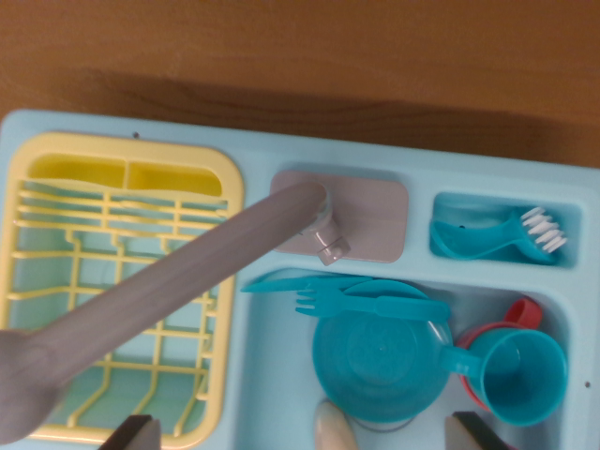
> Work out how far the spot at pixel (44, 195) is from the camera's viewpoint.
The depth is 36.8 cm.
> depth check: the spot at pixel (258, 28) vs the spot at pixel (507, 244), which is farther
the spot at pixel (258, 28)
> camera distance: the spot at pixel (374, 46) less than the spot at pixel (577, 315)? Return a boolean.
False
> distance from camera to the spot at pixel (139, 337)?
About 40.9 cm.
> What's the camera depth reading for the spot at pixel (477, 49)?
The camera is 46.2 cm from the spot at pixel (477, 49).
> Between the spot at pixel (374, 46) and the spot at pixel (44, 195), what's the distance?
Estimated: 27.1 cm.
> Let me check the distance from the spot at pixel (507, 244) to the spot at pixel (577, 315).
Around 6.0 cm.
